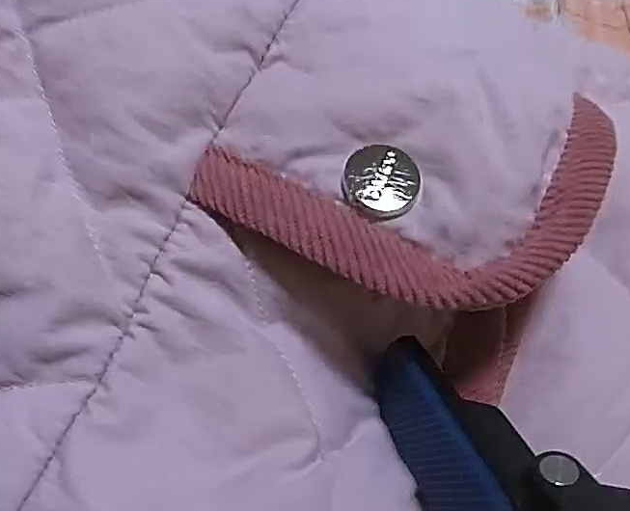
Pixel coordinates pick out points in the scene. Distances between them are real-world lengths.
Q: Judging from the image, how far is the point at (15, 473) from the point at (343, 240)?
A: about 6.6 centimeters
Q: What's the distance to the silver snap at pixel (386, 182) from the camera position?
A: about 10.7 centimeters
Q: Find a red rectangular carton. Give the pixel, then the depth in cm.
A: no red rectangular carton in view
